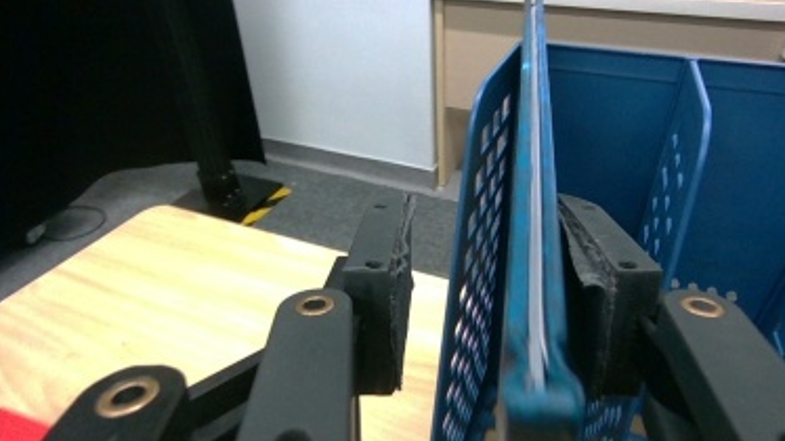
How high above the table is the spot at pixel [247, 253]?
Measured up from the table, the spot at pixel [247, 253] is at 0 mm.

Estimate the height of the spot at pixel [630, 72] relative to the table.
Relative to the table, the height of the spot at pixel [630, 72] is 263 mm.

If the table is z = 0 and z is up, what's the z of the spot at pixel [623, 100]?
The spot at pixel [623, 100] is 249 mm above the table.

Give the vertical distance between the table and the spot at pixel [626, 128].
The spot at pixel [626, 128] is 234 mm above the table.

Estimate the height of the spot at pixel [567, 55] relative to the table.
The spot at pixel [567, 55] is 269 mm above the table.

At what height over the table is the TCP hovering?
To bring its tips level with the table, the hand must descend 275 mm.

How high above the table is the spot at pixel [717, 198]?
Relative to the table, the height of the spot at pixel [717, 198] is 203 mm.

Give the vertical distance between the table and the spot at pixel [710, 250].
The spot at pixel [710, 250] is 167 mm above the table.

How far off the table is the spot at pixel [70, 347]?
Relative to the table, the height of the spot at pixel [70, 347] is 0 mm.

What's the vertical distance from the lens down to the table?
The camera is 346 mm above the table.

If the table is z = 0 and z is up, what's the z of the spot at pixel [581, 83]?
Relative to the table, the height of the spot at pixel [581, 83] is 255 mm.

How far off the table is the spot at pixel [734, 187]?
Measured up from the table, the spot at pixel [734, 187] is at 210 mm.

